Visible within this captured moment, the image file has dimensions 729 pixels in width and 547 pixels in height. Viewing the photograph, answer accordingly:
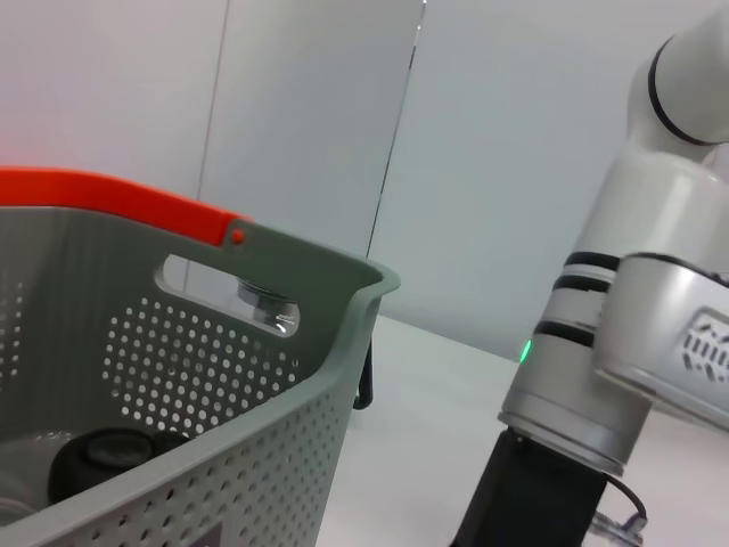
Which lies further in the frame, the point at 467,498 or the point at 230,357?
the point at 467,498

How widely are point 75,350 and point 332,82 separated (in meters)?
0.422

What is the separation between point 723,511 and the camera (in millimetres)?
622

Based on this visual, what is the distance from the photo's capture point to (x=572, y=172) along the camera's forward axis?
0.882 m

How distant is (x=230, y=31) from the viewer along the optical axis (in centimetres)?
59.4

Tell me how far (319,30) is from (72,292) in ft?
1.273

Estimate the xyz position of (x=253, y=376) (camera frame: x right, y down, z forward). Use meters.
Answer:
(-0.066, 0.062, 0.439)

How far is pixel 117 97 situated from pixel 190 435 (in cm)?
24.9

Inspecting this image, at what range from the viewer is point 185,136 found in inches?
23.02

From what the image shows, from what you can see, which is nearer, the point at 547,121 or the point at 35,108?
the point at 35,108

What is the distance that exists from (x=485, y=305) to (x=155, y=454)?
0.615 metres

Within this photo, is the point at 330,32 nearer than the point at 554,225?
Yes

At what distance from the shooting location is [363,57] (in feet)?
2.654

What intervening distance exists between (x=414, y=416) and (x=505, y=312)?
12.67 inches

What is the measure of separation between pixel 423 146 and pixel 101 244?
560mm

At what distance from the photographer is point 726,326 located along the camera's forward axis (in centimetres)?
31.9

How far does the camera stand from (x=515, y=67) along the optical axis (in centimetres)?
87.9

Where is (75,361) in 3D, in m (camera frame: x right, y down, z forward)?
(-0.193, 0.058, 0.480)

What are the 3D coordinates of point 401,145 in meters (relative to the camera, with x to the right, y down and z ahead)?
(0.061, -0.181, 0.948)

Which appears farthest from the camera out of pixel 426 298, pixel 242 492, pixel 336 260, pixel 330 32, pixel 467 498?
pixel 426 298

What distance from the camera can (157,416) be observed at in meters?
0.474

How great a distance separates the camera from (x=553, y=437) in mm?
354

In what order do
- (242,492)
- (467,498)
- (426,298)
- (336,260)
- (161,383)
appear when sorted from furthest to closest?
(426,298) > (467,498) > (161,383) > (336,260) > (242,492)
